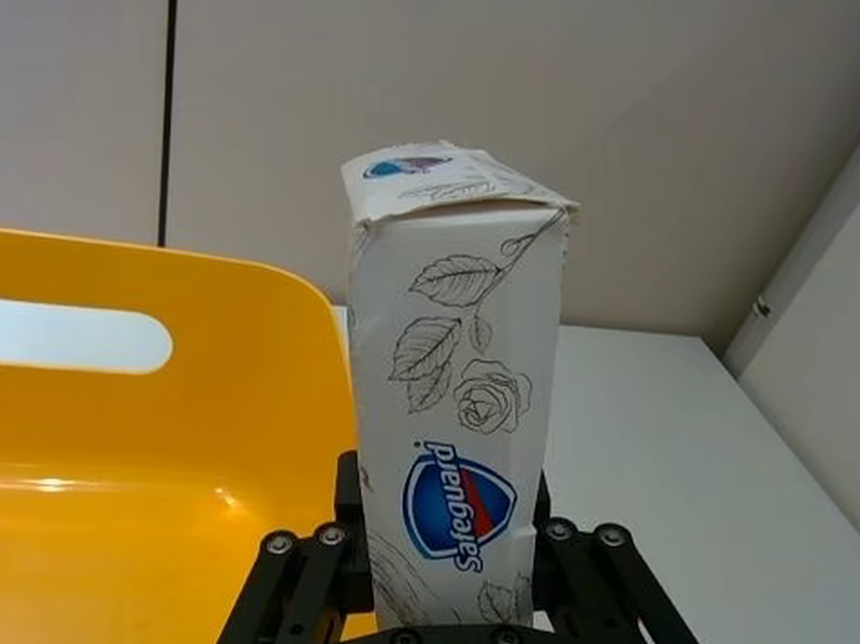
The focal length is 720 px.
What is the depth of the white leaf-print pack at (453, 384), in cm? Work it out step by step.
Actual size ≈ 3.2 cm
Edge pixels: (355, 386), (553, 383)
Size in the image = √((553 − 355)² + (386 − 383)²) = 198 px
Distance from the camera = focal length × actual size / size in the image = 720 × 3.2 / 198 = 11.6 cm
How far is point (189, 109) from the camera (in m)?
0.392
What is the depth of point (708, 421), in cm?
49.5
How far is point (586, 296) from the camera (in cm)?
55.0
